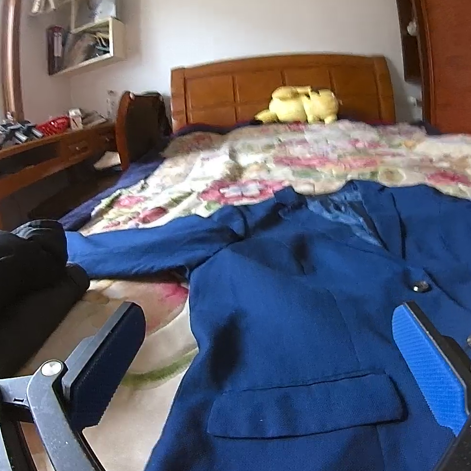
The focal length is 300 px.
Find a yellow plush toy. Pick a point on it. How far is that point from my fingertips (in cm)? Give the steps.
Where the fingertips would meet: pixel (267, 300), depth ≈ 13.1 cm
Yellow plush toy: pixel (295, 104), depth ≈ 155.8 cm
Ahead = object depth - fingertip depth = 155.8 - 13.1 = 142.7 cm
Right of the fingertips ≈ 15.3 cm
Down from the fingertips ≈ -69.3 cm
Distance = √(ahead² + right² + down²) = √(142.7² + 15.3² + (-69.3)²) = 159.4 cm
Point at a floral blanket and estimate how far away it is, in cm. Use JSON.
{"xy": [231, 178], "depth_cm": 79.1}
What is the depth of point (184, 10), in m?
1.54
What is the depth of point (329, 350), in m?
0.21
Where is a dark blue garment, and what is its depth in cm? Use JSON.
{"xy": [300, 406], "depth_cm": 16.8}
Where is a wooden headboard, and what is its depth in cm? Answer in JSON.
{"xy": [220, 92], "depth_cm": 171.0}
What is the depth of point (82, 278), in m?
0.33
